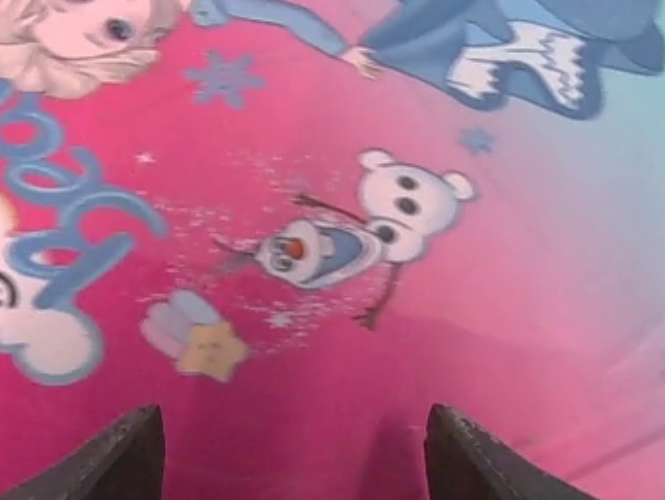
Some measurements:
Prompt: Question for the scene: gripper goes 200mm ahead in its facing direction — is the printed lid at (251, 156) still beyond it?
Response: No.

Prompt: My fingers vs the printed lid at (251, 156): how far apart, left to right?
Response: Left 9mm.

